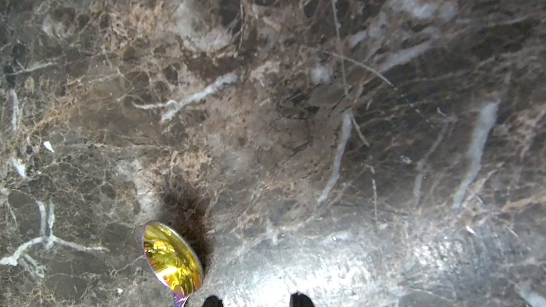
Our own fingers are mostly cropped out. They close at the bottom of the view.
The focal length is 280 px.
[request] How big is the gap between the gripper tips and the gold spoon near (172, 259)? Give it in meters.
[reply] approx. 0.070 m
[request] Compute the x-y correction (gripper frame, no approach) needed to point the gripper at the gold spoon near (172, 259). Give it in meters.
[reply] left 0.044 m / down 0.030 m
